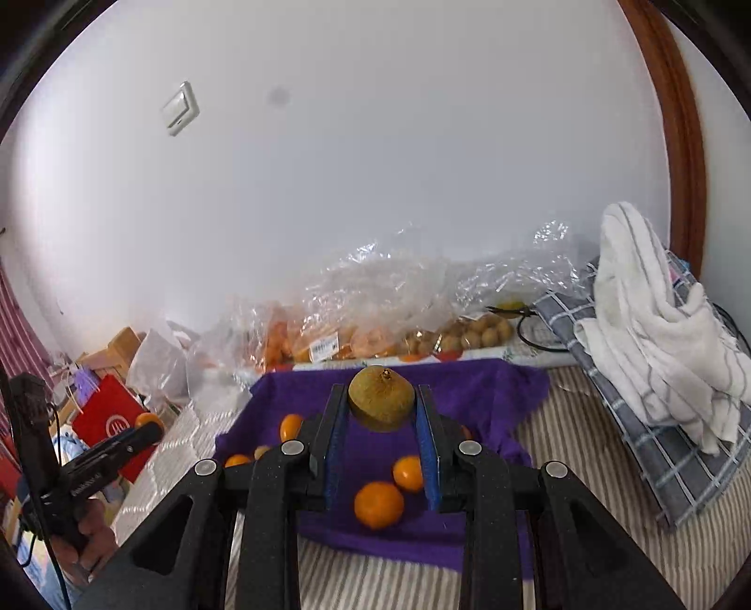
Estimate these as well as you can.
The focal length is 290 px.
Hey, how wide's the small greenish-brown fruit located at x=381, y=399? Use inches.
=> 1.1 in.
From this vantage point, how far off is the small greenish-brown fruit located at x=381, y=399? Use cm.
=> 10.8 cm.
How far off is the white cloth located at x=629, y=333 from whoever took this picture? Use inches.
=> 7.6 in.
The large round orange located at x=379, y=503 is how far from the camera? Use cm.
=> 19.9 cm.
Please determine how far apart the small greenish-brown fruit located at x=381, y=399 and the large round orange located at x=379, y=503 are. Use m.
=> 0.148 m.
